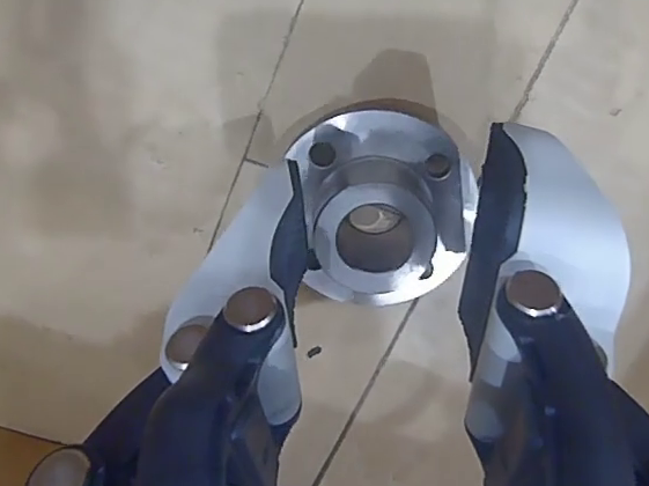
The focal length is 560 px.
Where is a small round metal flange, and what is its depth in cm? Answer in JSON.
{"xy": [421, 185], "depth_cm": 12.7}
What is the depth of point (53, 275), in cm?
15.0
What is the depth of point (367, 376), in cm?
16.8
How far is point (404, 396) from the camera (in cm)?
17.2
